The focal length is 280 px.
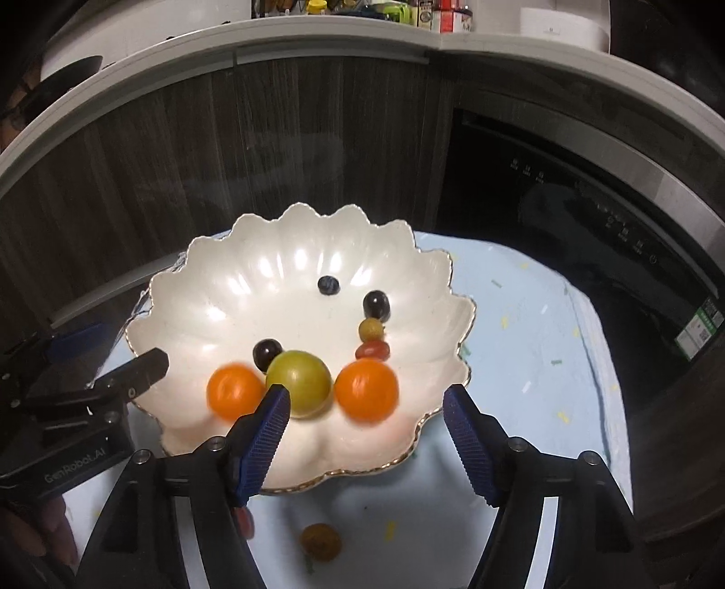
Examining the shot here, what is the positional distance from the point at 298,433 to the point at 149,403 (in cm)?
11.3

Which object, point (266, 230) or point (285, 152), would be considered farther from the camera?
point (285, 152)

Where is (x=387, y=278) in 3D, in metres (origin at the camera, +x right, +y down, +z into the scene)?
(0.022, -0.033, 0.278)

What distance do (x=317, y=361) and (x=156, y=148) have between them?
433 mm

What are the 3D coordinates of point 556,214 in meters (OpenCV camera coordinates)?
(0.298, -0.152, 0.344)

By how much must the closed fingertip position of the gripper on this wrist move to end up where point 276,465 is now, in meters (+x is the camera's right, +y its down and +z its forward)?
(-0.058, 0.062, 0.024)

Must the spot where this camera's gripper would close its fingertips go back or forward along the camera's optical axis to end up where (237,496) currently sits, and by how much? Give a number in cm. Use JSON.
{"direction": "back", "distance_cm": 7.0}

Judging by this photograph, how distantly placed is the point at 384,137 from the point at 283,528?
1.963ft

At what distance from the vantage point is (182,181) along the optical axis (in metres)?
0.36

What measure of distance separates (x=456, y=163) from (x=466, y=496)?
56.3 centimetres

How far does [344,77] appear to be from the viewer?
1.155ft

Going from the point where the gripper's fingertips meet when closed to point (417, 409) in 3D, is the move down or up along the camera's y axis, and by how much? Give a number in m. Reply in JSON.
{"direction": "down", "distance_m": 0.027}

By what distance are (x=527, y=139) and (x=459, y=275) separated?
0.27 m

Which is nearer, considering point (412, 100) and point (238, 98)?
point (238, 98)

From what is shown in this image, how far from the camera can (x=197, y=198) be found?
394mm

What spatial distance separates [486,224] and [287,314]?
42.8 cm

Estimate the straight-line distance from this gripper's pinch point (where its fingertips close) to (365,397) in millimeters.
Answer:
53

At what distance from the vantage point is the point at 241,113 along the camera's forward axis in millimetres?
329

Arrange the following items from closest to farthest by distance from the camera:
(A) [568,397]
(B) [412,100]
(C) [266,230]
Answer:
1. (A) [568,397]
2. (C) [266,230]
3. (B) [412,100]

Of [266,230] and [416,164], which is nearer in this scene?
[266,230]

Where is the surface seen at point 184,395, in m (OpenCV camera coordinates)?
(-0.145, 0.067, 0.182)

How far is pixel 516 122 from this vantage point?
32.5cm

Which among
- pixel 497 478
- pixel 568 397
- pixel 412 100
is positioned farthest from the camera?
pixel 412 100

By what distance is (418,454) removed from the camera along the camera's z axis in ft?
0.61

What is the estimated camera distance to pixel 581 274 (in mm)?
341

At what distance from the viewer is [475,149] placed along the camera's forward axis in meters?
0.43

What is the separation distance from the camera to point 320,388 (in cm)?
17.9
